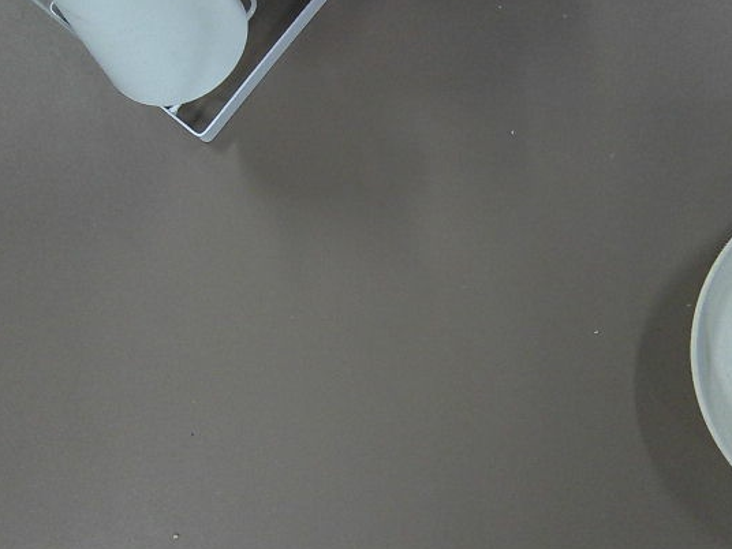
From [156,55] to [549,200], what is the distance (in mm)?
232

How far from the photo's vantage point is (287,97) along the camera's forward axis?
397 millimetres

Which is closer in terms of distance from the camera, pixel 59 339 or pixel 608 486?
pixel 608 486

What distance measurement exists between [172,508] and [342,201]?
0.218 m

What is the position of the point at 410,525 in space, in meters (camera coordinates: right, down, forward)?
(0.027, 0.151, 0.382)

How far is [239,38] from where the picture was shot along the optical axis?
305mm

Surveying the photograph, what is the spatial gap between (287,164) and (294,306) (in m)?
0.088

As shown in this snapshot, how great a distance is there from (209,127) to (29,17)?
0.147 m

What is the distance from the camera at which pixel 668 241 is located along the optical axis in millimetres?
375

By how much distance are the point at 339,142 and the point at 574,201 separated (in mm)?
146

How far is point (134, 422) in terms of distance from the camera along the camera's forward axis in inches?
15.72

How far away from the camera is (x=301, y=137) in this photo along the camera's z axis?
39.5 centimetres

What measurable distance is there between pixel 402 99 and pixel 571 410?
0.213m

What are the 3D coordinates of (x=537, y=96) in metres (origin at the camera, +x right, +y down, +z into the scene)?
(0.103, -0.107, 0.383)

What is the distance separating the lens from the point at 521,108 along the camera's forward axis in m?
0.384

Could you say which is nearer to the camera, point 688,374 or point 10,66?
point 688,374

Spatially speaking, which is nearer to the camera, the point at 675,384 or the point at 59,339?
the point at 675,384

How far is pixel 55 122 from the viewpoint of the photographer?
16.12 inches

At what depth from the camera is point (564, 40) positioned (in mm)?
383

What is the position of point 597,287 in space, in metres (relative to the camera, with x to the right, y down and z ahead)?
(0.137, 0.008, 0.377)

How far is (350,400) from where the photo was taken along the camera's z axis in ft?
1.272
